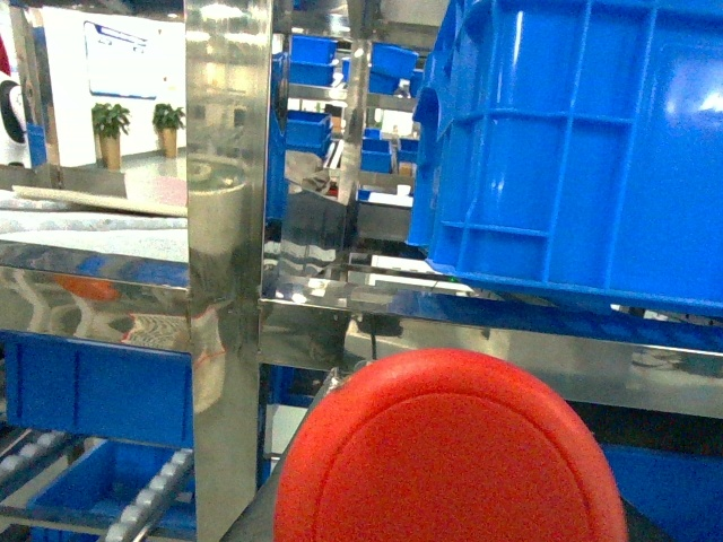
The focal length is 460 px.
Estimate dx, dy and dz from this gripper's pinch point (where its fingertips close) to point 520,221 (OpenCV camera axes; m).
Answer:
(0.057, -0.049, 0.100)

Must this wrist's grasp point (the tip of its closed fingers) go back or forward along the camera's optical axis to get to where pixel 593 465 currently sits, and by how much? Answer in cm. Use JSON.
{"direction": "back", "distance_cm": 4.4}

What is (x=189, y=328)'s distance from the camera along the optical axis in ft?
0.78

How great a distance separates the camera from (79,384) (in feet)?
2.38

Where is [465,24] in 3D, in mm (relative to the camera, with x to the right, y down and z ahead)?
(46, -124, 217)

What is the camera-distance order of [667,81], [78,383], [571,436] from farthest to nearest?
[78,383] > [667,81] > [571,436]

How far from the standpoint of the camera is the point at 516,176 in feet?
0.65

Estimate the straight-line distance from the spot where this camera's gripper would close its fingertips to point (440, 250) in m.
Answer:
0.14

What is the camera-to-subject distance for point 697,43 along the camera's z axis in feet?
0.62

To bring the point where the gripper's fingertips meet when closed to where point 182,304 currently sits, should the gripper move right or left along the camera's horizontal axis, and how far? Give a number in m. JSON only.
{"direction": "left", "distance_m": 0.105}

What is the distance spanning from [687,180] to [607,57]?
0.211 feet

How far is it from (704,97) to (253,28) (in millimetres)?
195

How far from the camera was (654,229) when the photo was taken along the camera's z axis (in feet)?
0.66

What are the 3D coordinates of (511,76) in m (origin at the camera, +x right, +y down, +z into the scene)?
(0.060, -0.088, 0.193)

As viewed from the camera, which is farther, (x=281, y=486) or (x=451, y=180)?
(x=451, y=180)

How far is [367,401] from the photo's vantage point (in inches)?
2.58

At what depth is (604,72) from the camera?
0.627ft

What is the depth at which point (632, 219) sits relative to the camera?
201 mm

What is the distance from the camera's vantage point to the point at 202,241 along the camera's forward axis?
22.1cm

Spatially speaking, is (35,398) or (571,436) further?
(35,398)

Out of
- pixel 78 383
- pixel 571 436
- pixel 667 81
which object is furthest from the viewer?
pixel 78 383

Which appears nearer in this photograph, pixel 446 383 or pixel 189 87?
pixel 446 383

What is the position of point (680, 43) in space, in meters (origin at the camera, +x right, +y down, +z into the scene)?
(0.129, -0.099, 0.189)

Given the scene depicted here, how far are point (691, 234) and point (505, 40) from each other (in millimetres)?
119

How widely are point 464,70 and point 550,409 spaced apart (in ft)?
0.66

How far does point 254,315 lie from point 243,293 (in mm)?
13

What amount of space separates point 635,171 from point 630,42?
53 mm
